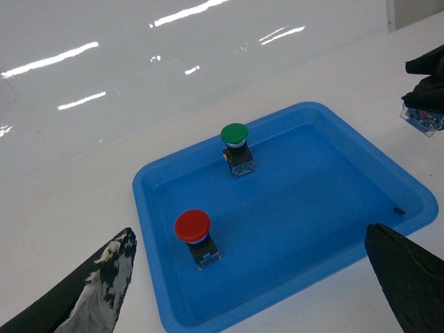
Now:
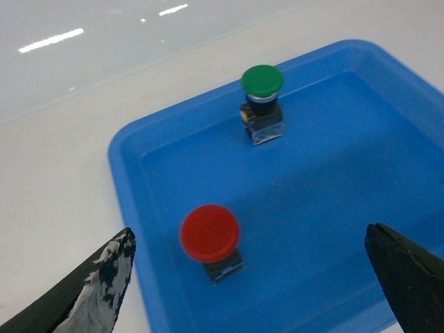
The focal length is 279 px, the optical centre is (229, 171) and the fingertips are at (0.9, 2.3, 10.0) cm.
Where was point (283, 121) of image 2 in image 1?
[253, 160]
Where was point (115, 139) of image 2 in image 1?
[137, 175]
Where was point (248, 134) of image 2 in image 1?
[230, 170]
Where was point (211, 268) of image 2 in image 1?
[195, 253]
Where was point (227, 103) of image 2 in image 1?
[217, 149]
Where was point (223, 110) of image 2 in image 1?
[214, 154]
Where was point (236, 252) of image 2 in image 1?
[212, 242]
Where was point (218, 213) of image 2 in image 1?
[199, 213]
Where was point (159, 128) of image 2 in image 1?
[168, 167]
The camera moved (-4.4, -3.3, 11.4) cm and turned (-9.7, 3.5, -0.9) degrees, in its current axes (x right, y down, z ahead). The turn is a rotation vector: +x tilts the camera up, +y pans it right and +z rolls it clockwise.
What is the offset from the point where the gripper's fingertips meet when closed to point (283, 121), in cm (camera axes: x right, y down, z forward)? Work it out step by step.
In image 1: (253, 160)
Lens distortion: small
With the camera's turn undone = (253, 160) rotated by (9.7, -3.5, 0.9) degrees = (237, 112)
Disparity in x = 237 − 283 = -46 px
Pixels from centre = 237 − 229 = 8 px
Depth = (focal length × move right − pixels from centre × move ahead) / disparity = (279 × (-4.4) − 8 × 11.4) / (-46) = (-1227.6 − 91.2) / (-46) = -1318.8 / (-46) = 28.7 cm
Right of the camera = (x − centre x) × depth / focal length = (283 − 229) × 28.7 / 279 = 5.6 cm
Down from the camera = (y − centre y) × depth / focal length = (121 − 171) × 28.7 / 279 = -5.1 cm
From the fingertips = (right, down, depth) − fingertips = (5.6, -5.1, 28.7) − (0.9, 2.3, 10.0) = (4.7, -7.4, 18.7) cm
Between the fingers? no
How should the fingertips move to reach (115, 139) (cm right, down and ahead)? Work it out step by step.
In image 1: (137, 175)
Lens distortion: small, but the shift is too small to rely on once the turn is undone
Depth ≈ 29.1 cm
Right of the camera = (x − centre x) × depth / focal length = (115 − 229) × 29.1 / 279 = -11.9 cm
Down from the camera = (y − centre y) × depth / focal length = (139 − 171) × 29.1 / 279 = -3.3 cm
From the fingertips = (right, down, depth) − fingertips = (-11.9, -3.3, 29.1) − (0.9, 2.3, 10.0) = (-12.8, -5.6, 19.1) cm
Between the fingers? no
